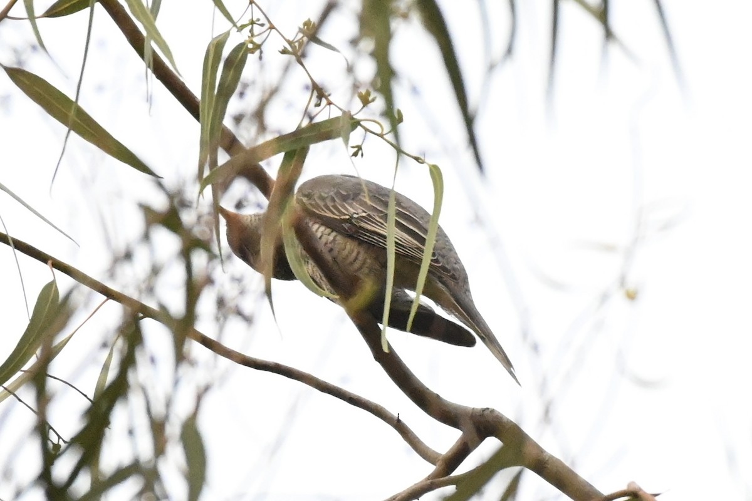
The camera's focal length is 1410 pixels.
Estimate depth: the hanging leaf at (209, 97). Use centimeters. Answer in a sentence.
The hanging leaf at (209, 97) has a depth from the camera of 95.7cm.
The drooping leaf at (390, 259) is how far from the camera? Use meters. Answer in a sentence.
The depth of the drooping leaf at (390, 259) is 0.920m.
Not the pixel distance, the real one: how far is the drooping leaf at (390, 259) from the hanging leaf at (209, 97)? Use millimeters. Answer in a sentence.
The real-world distance between the drooping leaf at (390, 259) and the hanging leaf at (209, 97) is approximately 168mm.
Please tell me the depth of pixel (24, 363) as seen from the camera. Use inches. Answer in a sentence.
Pixel (24, 363) appears at a camera distance of 40.5in.
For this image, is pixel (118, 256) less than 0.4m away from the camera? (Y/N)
N
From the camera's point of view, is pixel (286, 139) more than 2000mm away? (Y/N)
N
